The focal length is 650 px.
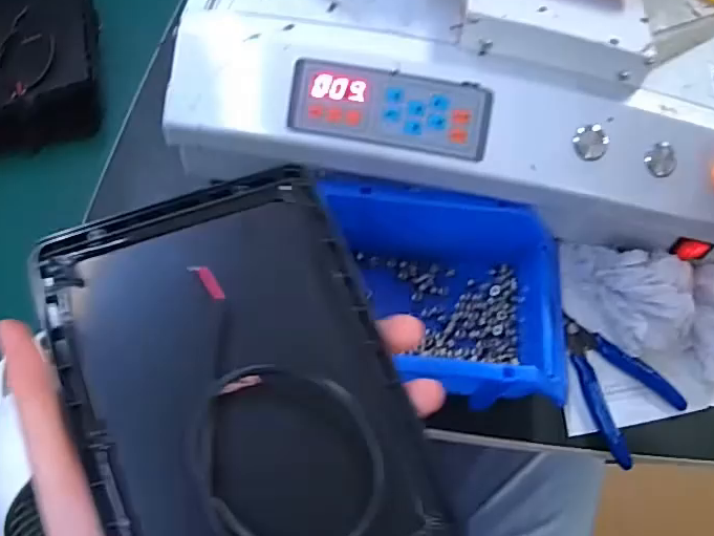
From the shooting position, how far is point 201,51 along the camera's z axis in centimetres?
36.2

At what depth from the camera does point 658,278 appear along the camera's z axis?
0.414 m

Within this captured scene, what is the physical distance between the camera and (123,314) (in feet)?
0.721

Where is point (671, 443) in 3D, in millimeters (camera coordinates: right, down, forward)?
(249, 137, 450)

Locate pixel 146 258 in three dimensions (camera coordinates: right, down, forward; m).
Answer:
(-0.078, -0.004, 0.232)

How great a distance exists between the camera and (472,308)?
45.5 cm

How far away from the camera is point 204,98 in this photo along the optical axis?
367 millimetres

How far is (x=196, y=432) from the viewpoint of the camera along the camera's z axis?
0.209m

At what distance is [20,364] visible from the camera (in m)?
0.201

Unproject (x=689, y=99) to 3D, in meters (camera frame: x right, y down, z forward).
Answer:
(0.220, -0.109, 0.372)

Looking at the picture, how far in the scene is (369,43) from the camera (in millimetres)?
361

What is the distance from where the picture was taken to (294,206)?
0.819 ft
